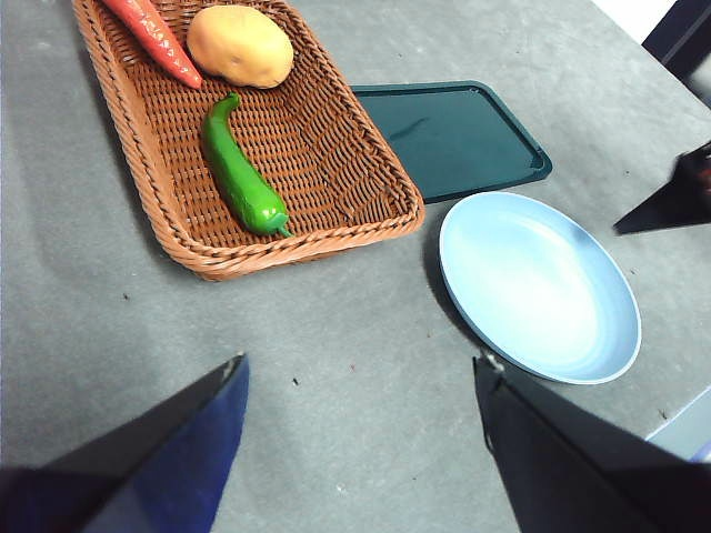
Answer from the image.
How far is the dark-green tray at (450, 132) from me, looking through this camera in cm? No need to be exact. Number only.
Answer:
56
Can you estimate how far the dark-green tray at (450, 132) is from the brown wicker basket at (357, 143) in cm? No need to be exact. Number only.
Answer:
18
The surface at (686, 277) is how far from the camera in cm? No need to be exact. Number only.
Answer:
57
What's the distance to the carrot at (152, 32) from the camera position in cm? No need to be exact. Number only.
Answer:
40
